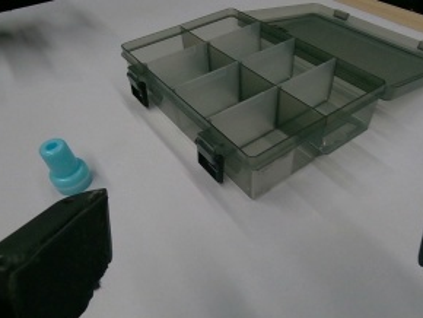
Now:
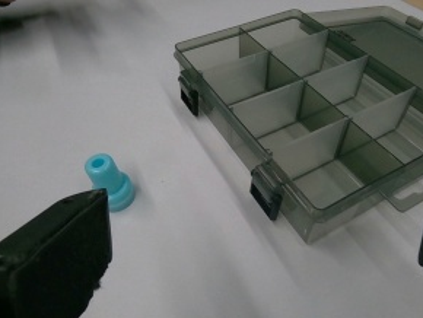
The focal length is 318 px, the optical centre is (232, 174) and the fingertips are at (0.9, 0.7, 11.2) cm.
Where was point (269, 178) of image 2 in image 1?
[210, 142]
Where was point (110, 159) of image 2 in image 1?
[63, 143]
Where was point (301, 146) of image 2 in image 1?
[238, 114]
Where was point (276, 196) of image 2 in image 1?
[217, 156]
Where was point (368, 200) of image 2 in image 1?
[298, 151]
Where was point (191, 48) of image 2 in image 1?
[138, 48]
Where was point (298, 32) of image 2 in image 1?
[235, 28]
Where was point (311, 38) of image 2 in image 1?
[245, 29]
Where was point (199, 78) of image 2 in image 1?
[144, 69]
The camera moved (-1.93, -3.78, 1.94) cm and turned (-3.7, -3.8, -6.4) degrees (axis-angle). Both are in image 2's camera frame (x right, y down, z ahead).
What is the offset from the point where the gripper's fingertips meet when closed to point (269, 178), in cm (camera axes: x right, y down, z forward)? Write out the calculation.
Match in image 1: (210, 142)
Lens distortion: small
With the camera's turn undone = (210, 142) rotated by (3.7, 3.8, 6.4) degrees = (236, 120)
Parallax in y = 120 - 178 = -58 px
Pixels from centre = 120 - 174 = -54 px
Depth = (focal length · move down - pixels from centre · move ahead) / parallax = (318 · (-3.78) - (-54) · 1.94) / (-58) = (-1202.04 - (-104.76)) / (-58) = -1097.28 / (-58) = 18.9 cm
Right of the camera = (x - centre x) · depth / focal length = (269 - 232) · 18.9 / 318 = 2.2 cm
Down from the camera = (y - centre y) · depth / focal length = (178 - 174) · 18.9 / 318 = 0.2 cm
From the fingertips = (right, down, depth) - fingertips = (2.2, 0.2, 18.9) - (0.9, 0.7, 11.2) = (1.3, -0.5, 7.7) cm
Would the fingertips close on that exact spot? no
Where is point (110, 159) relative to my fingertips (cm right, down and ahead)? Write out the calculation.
Match in image 1: (63, 143)
Lens distortion: small
With the camera's turn undone = (63, 143) rotated by (3.7, 3.8, 6.4) degrees = (93, 106)
Parallax in y = 106 - 159 = -53 px
Pixels from centre = 106 - 174 = -68 px
Depth = (focal length · move down - pixels from centre · move ahead) / parallax = (318 · (-3.78) - (-68) · 1.94) / (-53) = (-1202.04 - (-131.92)) / (-53) = -1070.12 / (-53) = 20.2 cm
Right of the camera = (x - centre x) · depth / focal length = (110 - 232) · 20.2 / 318 = -7.7 cm
Down from the camera = (y - centre y) · depth / focal length = (159 - 174) · 20.2 / 318 = -1.0 cm
From the fingertips = (right, down, depth) - fingertips = (-7.7, -1.0, 20.2) - (0.9, 0.7, 11.2) = (-8.6, -1.7, 9.0) cm
Would the fingertips close on that exact spot? no
